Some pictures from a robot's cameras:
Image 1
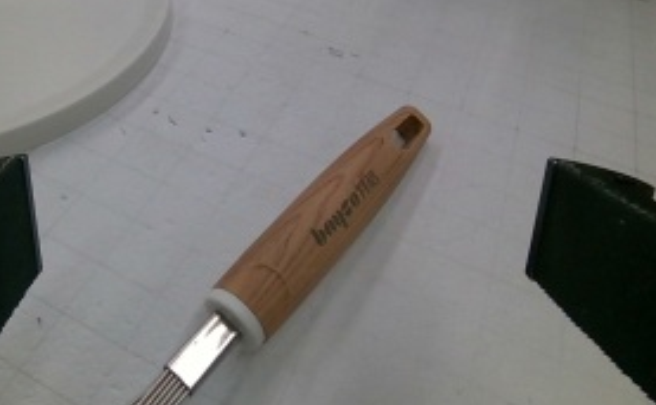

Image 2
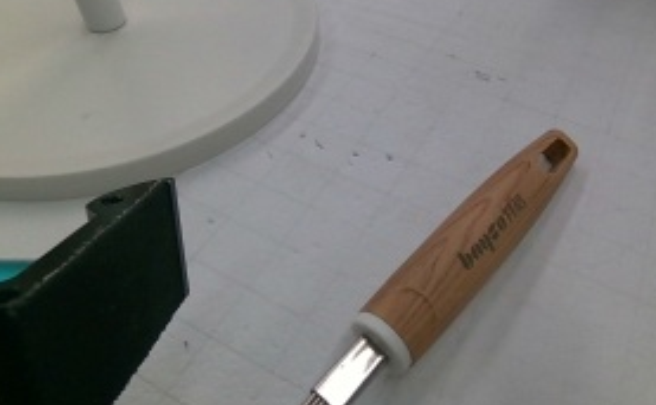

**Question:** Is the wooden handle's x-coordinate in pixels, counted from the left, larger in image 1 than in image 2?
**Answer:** no

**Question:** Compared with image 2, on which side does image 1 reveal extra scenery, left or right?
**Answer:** right

